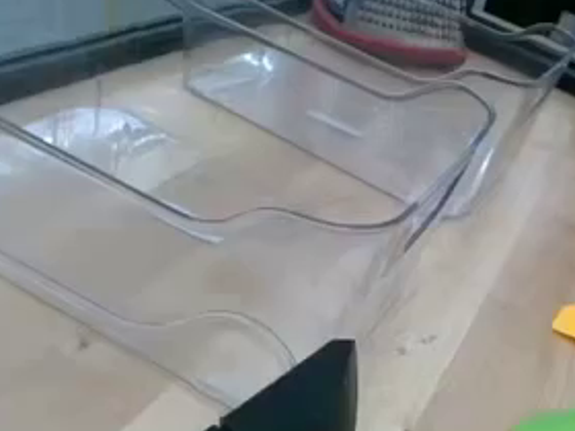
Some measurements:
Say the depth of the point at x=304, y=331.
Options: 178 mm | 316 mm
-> 316 mm
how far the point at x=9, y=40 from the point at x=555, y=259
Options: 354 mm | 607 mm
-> 354 mm
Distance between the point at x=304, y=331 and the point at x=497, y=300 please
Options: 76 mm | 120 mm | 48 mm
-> 120 mm
